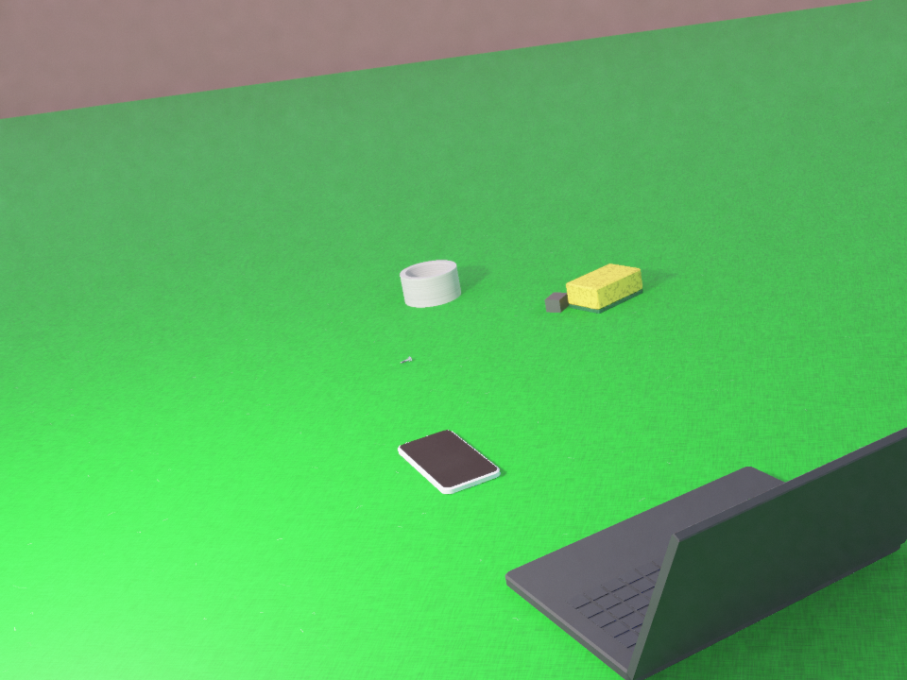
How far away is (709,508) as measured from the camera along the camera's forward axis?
118.4cm

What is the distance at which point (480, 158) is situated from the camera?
9.650 feet

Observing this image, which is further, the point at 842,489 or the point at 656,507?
the point at 656,507

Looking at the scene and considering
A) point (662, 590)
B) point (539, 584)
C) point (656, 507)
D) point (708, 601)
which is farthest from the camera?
point (656, 507)

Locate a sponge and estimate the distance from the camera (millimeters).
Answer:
[605, 288], 1780 millimeters

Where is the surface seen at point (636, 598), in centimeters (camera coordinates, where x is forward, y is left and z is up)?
(105.9, -15.9, -22.5)

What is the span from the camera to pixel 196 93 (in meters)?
5.074

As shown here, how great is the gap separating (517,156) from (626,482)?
5.608ft

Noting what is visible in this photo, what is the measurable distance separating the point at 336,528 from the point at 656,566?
0.365 metres

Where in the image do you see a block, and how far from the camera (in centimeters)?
(556, 302), 181.3 centimeters

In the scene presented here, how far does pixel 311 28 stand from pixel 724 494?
404.8 centimetres

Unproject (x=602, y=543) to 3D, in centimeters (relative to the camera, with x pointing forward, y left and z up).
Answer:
(115.6, -14.2, -19.4)

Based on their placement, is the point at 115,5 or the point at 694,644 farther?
the point at 115,5

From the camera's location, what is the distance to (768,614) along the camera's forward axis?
1022mm

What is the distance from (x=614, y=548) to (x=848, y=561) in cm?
21.4

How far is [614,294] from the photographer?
1.796 metres

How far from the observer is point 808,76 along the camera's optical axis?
321.4 centimetres

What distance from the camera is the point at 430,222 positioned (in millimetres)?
2445

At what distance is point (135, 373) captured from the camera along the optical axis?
1878mm
